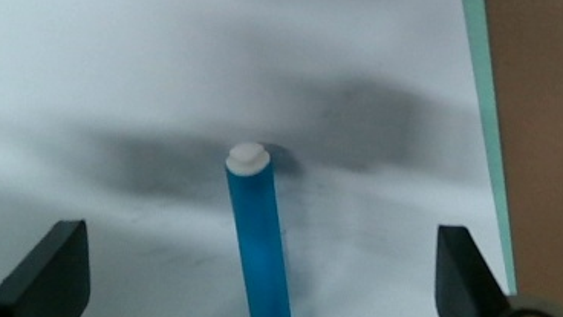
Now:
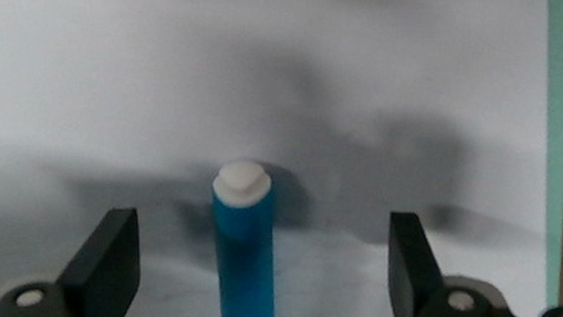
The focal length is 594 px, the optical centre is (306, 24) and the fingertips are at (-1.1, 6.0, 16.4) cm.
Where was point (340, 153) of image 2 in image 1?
[320, 120]
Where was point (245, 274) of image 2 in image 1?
[256, 231]
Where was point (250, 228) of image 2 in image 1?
[257, 189]
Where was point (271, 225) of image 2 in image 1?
[273, 187]
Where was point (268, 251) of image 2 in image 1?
[273, 207]
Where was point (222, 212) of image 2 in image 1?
[233, 178]
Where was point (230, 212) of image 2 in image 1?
[239, 178]
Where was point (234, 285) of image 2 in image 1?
[249, 242]
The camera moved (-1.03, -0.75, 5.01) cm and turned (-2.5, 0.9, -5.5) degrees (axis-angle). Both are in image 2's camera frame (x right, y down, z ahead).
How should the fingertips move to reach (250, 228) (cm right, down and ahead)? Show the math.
Same point in image 1: (257, 189)
Lens distortion: small
Without the rotation = (257, 189) rotated by (2.5, -0.9, 5.5) degrees = (234, 156)
Parallax in y = 156 - 228 = -72 px
Pixels from centre = 156 - 24 = 132 px
Depth = (focal length × move down - pixels from centre × move ahead) / parallax = (594 × (-0.75) - 132 × 5.01) / (-72) = (-445.5 - 661.32) / (-72) = -1106.82 / (-72) = 15.4 cm
Right of the camera = (x - centre x) × depth / focal length = (250 - 306) × 15.4 / 594 = -1.5 cm
Down from the camera = (y - centre y) × depth / focal length = (228 - 24) × 15.4 / 594 = 5.3 cm
From the fingertips = (right, down, depth) - fingertips = (-1.5, 5.3, 15.4) - (-1.1, 6.0, 16.4) = (-0.4, -0.7, -1.0) cm
Between the fingers? yes
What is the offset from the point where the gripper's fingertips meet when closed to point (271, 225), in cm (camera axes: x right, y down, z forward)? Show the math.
Same point in image 1: (273, 187)
Lens distortion: small
Without the rotation = (273, 187) rotated by (2.5, -0.9, 5.5) degrees = (250, 155)
Parallax in y = 155 - 225 = -70 px
Pixels from centre = 155 - 24 = 131 px
Depth = (focal length × move down - pixels from centre × move ahead) / parallax = (594 × (-0.75) - 131 × 5.01) / (-70) = (-445.5 - 656.31) / (-70) = -1101.81 / (-70) = 15.7 cm
Right of the camera = (x - centre x) × depth / focal length = (271 - 306) × 15.7 / 594 = -0.9 cm
Down from the camera = (y - centre y) × depth / focal length = (225 - 24) × 15.7 / 594 = 5.3 cm
From the fingertips = (right, down, depth) - fingertips = (-0.9, 5.3, 15.7) - (-1.1, 6.0, 16.4) = (0.2, -0.7, -0.7) cm
Between the fingers? yes
